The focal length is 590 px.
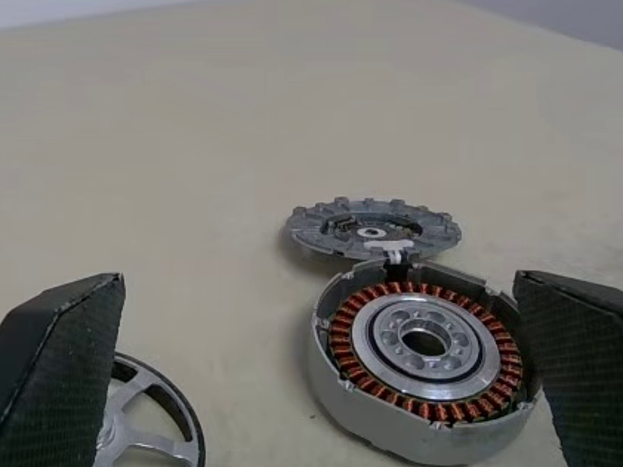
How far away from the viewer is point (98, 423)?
0.086 metres

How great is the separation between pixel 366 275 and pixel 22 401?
8.27 inches

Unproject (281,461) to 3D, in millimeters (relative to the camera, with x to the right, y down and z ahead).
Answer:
(-11, 83, 208)

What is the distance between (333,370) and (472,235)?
0.516ft

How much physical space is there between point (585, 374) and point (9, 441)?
0.075m

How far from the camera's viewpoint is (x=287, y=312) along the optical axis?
272 mm

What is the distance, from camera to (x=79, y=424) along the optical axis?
0.251ft

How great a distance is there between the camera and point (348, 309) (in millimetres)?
249

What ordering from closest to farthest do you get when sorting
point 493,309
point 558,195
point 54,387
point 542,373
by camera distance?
point 54,387 → point 542,373 → point 493,309 → point 558,195

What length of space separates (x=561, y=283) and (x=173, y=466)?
0.151m

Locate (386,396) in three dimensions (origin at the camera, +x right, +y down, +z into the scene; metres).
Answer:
(0.027, 0.059, 0.212)

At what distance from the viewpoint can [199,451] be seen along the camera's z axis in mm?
194

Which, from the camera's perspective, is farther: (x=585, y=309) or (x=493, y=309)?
(x=493, y=309)

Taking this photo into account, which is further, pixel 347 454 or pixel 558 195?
pixel 558 195

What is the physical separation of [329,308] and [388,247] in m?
0.044

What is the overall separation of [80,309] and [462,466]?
17.8 centimetres

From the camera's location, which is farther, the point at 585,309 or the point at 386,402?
the point at 386,402

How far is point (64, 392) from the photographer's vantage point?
0.233ft

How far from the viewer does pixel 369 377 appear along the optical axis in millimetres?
215

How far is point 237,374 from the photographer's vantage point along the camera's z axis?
0.781 feet

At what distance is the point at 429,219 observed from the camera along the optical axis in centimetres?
31.5

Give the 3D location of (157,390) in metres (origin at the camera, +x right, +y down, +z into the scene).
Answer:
(-0.057, 0.059, 0.211)

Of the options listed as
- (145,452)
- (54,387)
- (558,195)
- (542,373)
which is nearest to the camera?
(54,387)
